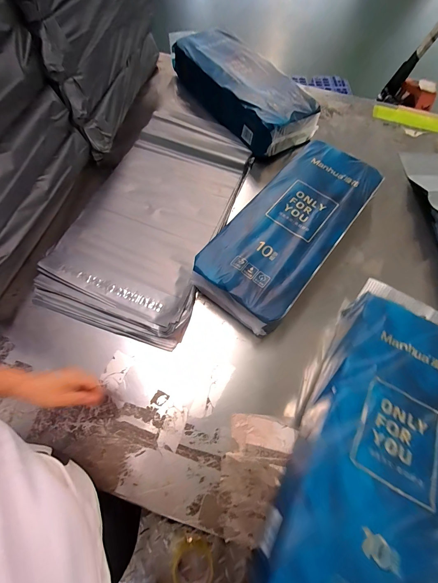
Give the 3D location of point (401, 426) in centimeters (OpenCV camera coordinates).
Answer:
(29.8, 21.9, 43.3)

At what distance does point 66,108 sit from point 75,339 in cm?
55.2

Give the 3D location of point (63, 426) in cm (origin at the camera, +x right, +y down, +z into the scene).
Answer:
(-30.7, 26.6, 52.4)

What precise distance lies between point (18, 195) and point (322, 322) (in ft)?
2.485

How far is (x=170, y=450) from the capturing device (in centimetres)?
51.7

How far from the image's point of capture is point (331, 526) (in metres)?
0.363

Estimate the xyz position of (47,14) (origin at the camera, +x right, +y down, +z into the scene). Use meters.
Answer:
(-0.335, -0.544, 0.522)

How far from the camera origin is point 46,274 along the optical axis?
2.056 ft

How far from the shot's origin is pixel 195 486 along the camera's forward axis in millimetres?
495

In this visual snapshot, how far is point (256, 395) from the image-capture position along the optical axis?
0.578 meters

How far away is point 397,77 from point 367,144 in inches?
44.61

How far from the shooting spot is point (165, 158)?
0.800 meters

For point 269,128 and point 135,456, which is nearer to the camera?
point 135,456

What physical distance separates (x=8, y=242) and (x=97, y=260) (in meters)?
0.182

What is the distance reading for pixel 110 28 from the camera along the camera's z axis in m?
0.707

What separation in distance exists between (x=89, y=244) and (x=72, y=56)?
0.422m

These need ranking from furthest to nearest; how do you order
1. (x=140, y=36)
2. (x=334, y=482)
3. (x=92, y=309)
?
(x=140, y=36)
(x=92, y=309)
(x=334, y=482)

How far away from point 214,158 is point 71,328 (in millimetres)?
630

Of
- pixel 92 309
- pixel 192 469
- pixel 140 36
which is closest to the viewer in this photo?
pixel 192 469

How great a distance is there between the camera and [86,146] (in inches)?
29.01

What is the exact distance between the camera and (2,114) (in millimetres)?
507

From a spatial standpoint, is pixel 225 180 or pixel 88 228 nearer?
pixel 88 228

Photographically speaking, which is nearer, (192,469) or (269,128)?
(192,469)
